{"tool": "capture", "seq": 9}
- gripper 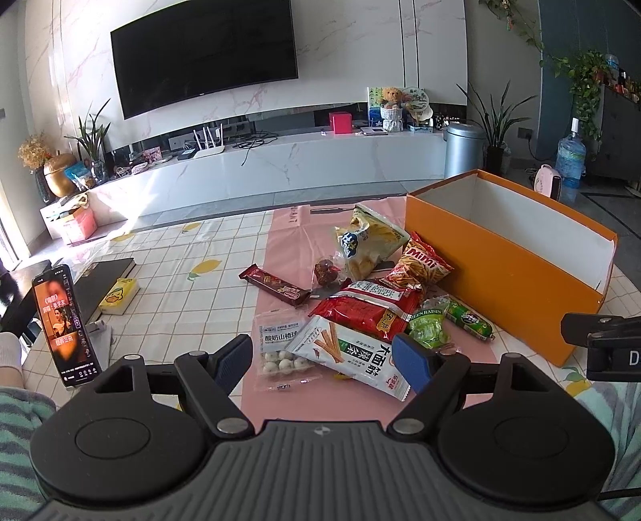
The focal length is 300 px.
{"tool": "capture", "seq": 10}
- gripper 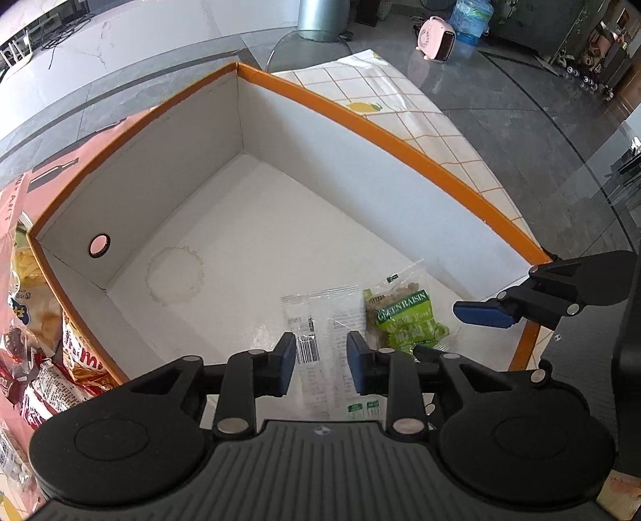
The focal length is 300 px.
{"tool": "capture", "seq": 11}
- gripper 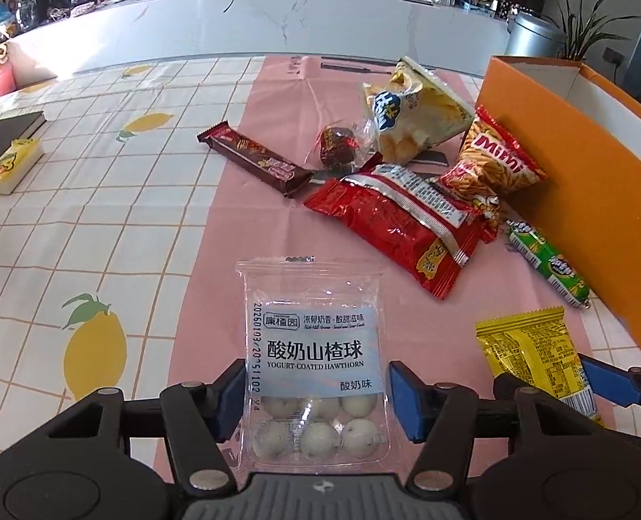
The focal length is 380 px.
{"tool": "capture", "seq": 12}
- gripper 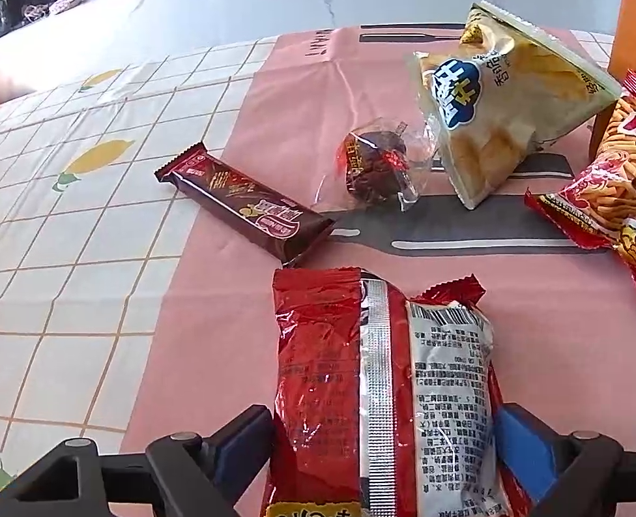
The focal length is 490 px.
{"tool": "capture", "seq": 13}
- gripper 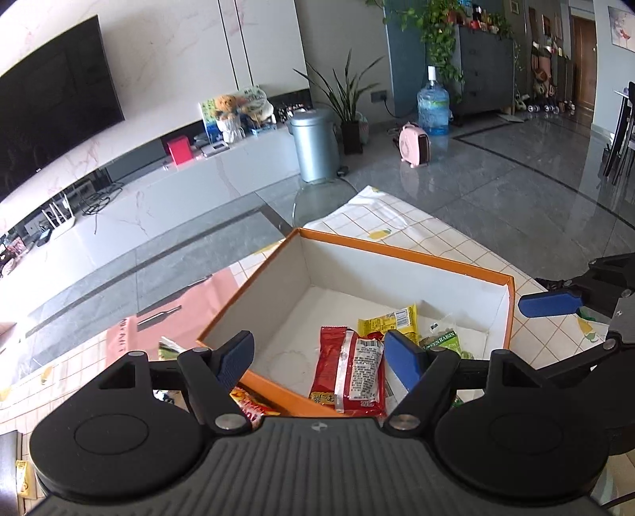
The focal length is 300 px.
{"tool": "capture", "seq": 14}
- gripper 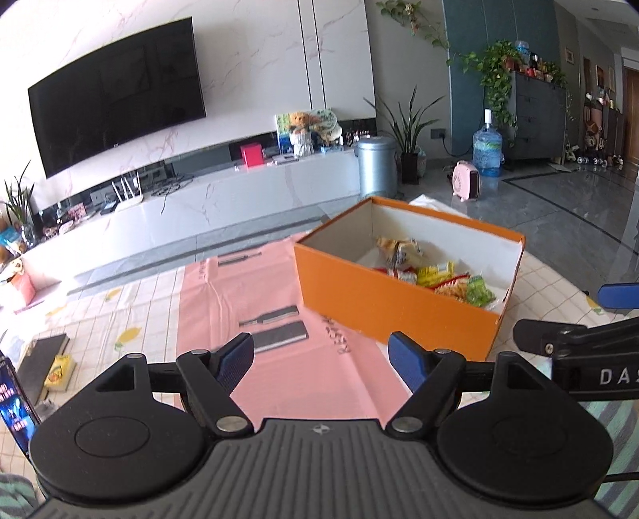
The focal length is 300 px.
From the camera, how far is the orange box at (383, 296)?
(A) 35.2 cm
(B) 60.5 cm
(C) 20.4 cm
(A)
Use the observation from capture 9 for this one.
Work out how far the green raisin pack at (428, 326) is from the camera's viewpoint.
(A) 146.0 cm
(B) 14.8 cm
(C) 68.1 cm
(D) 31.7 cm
(D)
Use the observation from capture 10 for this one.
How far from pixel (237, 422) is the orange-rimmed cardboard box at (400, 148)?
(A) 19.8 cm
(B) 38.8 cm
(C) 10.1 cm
(A)
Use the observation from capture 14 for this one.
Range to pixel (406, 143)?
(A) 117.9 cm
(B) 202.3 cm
(B)
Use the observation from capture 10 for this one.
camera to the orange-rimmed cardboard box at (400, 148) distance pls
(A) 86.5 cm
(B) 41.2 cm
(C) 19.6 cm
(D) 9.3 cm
(C)
